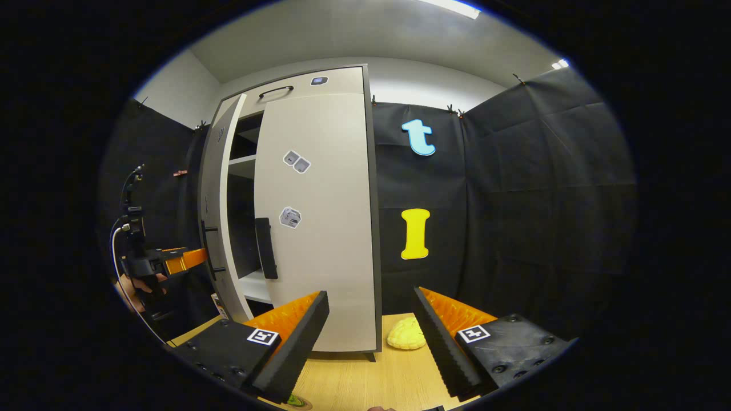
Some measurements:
Q1. I want to know how far the surface at [244, 289] is from the camera. Roughly is fine.
A1. Approximately 438 mm.

Q2. What's the distance to the surface at [431, 177] from the camera position? Roughly is fine.
A2. Approximately 1000 mm.

Q3. Give me the range from the camera to the surface at [452, 214]. Roughly is fine.
A3. Approximately 1011 mm.

Q4. the depth at the surface at [410, 241]? Roughly is fine.
A4. Approximately 1013 mm.

Q5. If I'm looking through this camera, how far away is the surface at [281, 180]? Roughly is fine.
A5. Approximately 358 mm.

Q6. I'd like the distance from the camera to the surface at [462, 129]. Roughly is fine.
A6. Approximately 981 mm.

Q7. What's the depth of the surface at [388, 228] in this frame? Roughly is fine.
A7. Approximately 1005 mm.

Q8. how far apart the surface at [388, 228] and the surface at [452, 214]
Roughly is fine.
A8. Approximately 401 mm.

